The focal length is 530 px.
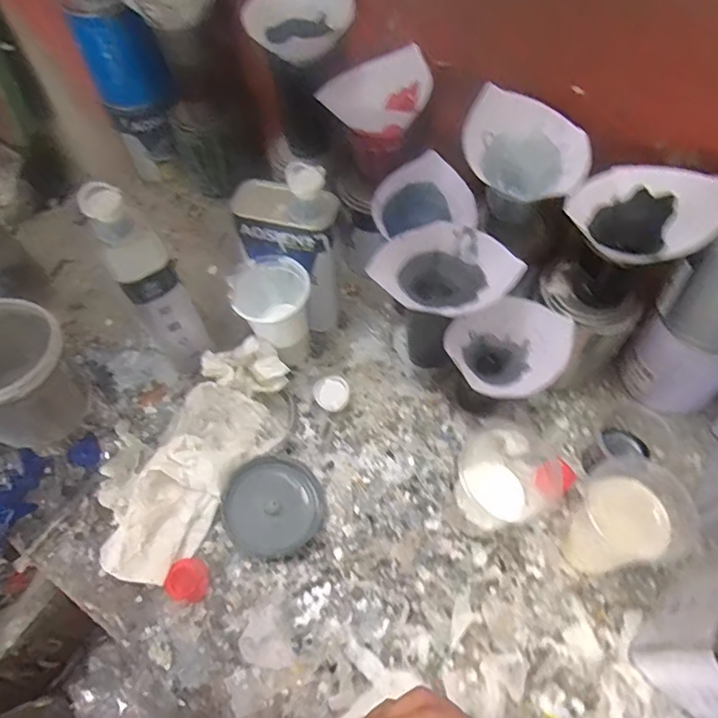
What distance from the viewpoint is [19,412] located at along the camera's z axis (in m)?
0.410

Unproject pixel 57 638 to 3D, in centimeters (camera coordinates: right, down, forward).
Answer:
(-36.9, 34.2, 64.4)

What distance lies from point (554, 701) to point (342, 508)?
0.259m

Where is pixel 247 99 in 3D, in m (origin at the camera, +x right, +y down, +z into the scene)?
(-0.148, -0.347, 0.701)

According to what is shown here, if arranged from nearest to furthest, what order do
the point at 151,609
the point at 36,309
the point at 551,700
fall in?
the point at 36,309 → the point at 551,700 → the point at 151,609

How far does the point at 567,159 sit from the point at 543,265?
119mm

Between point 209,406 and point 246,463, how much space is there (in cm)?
8.8

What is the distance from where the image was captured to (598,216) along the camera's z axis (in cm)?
50.0

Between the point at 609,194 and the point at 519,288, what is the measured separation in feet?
0.474

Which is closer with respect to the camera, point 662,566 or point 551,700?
point 551,700

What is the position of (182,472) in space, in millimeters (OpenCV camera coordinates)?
(-178, 114, 529)

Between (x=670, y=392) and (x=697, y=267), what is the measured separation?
182 mm

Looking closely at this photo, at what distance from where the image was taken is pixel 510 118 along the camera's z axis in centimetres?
53.2

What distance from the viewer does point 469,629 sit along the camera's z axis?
19.64 inches

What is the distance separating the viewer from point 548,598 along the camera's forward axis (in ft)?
1.693

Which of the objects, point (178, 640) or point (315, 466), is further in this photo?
point (315, 466)

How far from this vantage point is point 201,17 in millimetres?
605

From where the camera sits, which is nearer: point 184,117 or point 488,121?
point 488,121

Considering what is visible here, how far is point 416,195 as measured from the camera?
60.9cm

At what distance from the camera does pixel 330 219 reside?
55.8 cm

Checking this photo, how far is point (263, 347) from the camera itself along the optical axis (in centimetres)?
59.1

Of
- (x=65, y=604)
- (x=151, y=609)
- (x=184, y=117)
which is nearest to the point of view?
(x=151, y=609)

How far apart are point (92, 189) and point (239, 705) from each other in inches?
20.09
